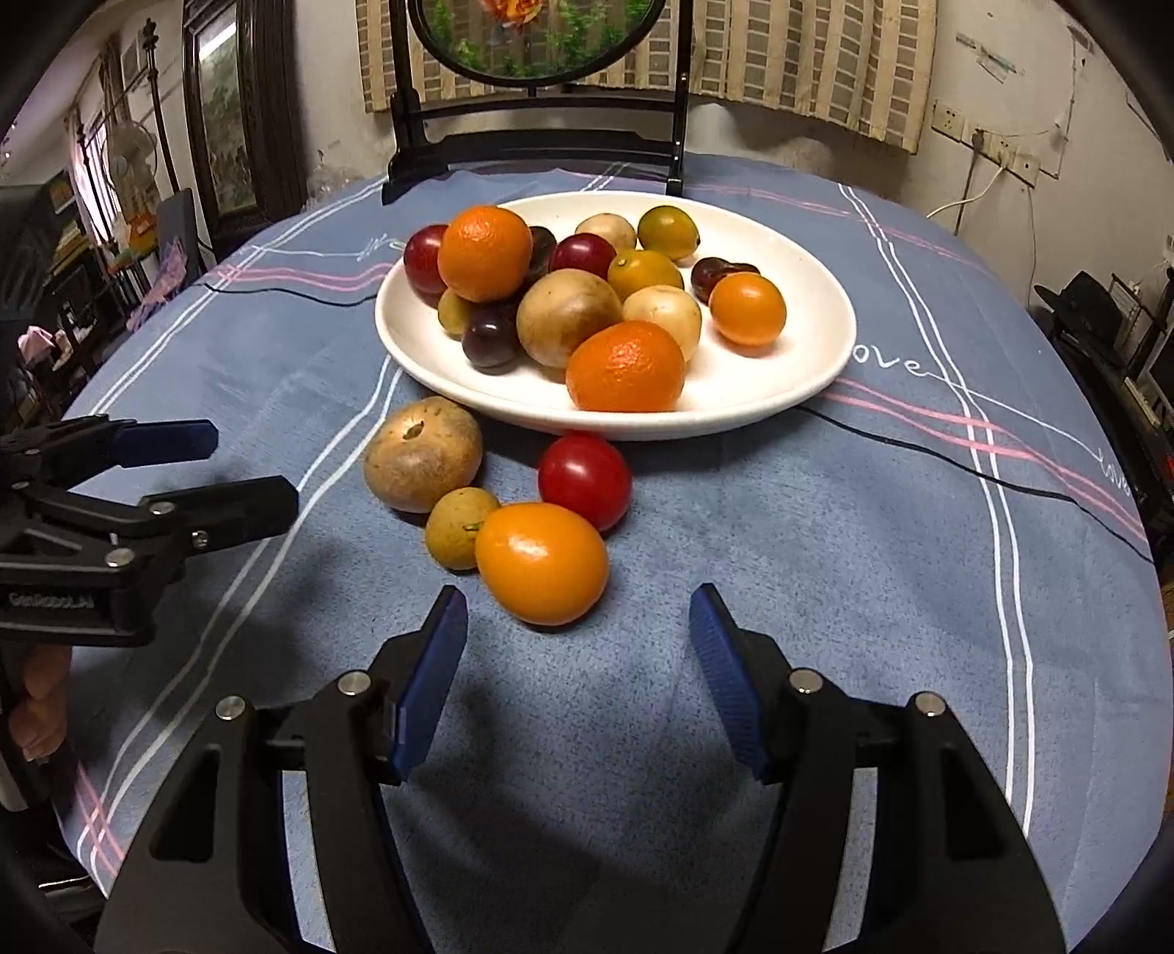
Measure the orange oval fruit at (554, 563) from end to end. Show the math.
Actual span ≈ 3.6 cm
Endpoints: (477, 563), (608, 563)
Span in the image = 608 - 477 = 131 px
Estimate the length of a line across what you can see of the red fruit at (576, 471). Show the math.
Actual span ≈ 3.1 cm
Endpoints: (544, 454), (630, 500)
Span in the image = sqrt((630 - 544)^2 + (500 - 454)^2) = 98 px
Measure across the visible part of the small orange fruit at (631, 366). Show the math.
Actual span ≈ 4.2 cm
Endpoints: (567, 366), (684, 366)
Span in the image = 684 - 567 = 117 px
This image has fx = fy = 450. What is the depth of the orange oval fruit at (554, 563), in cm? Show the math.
Depth = focal length * actual span / span in the image = 450 * 3.6 / 131 = 12.4 cm
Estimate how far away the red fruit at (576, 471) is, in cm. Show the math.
Depth = focal length * actual span / span in the image = 450 * 3.1 / 98 = 14.2 cm
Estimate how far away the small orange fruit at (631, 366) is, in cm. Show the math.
Depth = focal length * actual span / span in the image = 450 * 4.2 / 117 = 16.2 cm
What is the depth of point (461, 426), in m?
0.150
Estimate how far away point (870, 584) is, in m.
0.134
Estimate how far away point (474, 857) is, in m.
0.087
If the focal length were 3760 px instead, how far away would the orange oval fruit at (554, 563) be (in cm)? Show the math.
Depth = focal length * actual span / span in the image = 3760 * 3.6 / 131 = 103.3 cm
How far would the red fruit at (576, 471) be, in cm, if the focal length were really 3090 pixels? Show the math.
Depth = focal length * actual span / span in the image = 3090 * 3.1 / 98 = 97.7 cm
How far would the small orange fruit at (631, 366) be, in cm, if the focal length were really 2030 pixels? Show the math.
Depth = focal length * actual span / span in the image = 2030 * 4.2 / 117 = 72.9 cm
